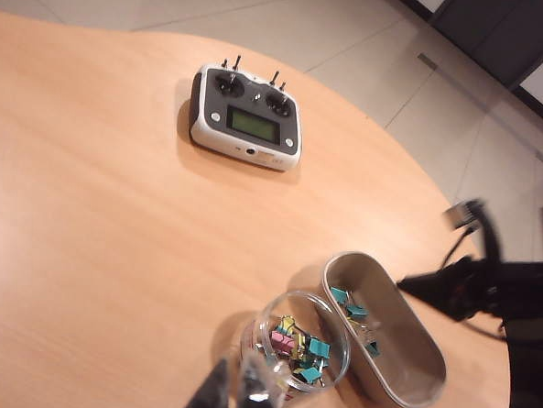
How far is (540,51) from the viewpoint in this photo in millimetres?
4052

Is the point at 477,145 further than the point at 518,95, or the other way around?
the point at 518,95

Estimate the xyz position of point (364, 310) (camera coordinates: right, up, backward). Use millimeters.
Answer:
(123, -140, -548)

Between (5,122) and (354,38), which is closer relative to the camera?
(5,122)

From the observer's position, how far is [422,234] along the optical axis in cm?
73.2

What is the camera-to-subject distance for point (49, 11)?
178.8 centimetres

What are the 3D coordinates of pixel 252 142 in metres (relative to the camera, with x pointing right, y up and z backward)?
(-0.027, 0.087, -0.589)

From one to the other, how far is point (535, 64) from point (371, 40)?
193.0 centimetres

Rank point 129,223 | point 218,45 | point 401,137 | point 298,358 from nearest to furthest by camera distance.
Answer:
point 298,358 < point 129,223 < point 218,45 < point 401,137

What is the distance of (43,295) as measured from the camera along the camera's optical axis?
375mm

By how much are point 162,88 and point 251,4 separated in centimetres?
243.2

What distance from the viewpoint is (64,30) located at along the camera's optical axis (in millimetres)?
601

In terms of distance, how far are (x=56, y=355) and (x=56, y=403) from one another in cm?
3.9

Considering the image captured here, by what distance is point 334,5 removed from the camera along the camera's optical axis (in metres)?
3.509

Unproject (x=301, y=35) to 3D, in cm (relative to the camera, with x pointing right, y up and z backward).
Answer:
(20.7, 115.2, -285.1)

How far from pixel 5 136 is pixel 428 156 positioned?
2600 mm

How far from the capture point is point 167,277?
1.453ft

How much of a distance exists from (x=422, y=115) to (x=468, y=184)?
637mm

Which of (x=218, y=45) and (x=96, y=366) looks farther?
(x=218, y=45)

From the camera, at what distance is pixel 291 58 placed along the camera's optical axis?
8.488 ft

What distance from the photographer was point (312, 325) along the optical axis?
49.6 cm

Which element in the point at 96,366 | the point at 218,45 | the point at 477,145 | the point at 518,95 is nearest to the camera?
the point at 96,366

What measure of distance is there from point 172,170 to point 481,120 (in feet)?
11.903
